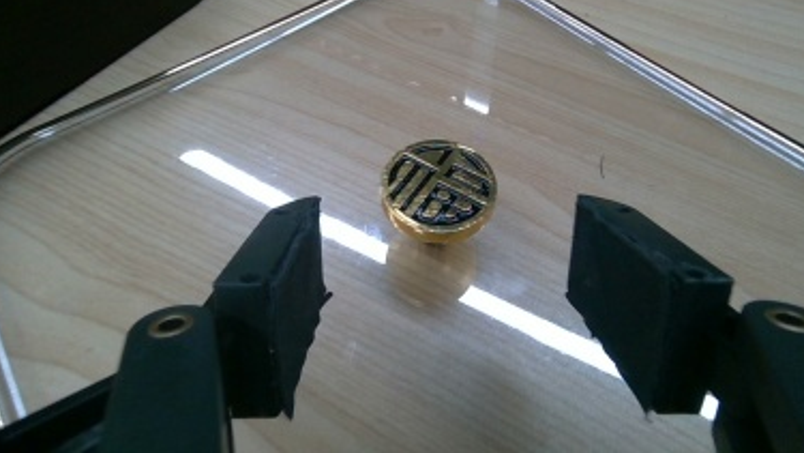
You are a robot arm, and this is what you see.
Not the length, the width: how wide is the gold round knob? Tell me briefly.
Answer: The gold round knob has a width of 3.2cm.
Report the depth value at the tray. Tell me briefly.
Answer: The camera depth at the tray is 16.0cm.
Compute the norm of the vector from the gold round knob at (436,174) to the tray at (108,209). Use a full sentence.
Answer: The distance of the gold round knob at (436,174) from the tray at (108,209) is about 11.5cm.
